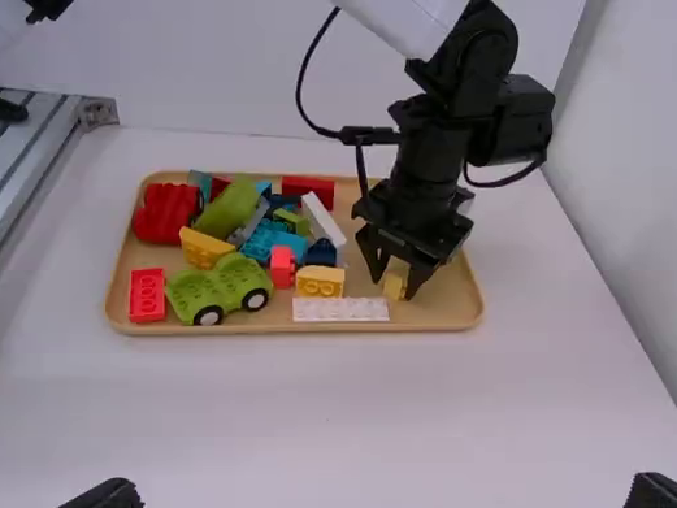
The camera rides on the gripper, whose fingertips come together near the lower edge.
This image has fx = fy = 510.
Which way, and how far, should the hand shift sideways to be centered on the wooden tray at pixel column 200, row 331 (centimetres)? 17.1 centimetres to the left
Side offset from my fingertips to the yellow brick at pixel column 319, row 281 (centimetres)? 6.7 centimetres to the left
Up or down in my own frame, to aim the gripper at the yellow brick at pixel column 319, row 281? down
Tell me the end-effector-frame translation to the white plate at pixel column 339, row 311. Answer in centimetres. 4.5 centimetres to the left; 14.4 centimetres down; 39.2 centimetres forward
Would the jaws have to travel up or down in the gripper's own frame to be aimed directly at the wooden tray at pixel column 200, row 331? down
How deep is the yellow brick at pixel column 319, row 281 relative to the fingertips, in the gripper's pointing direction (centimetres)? 41.1 centimetres
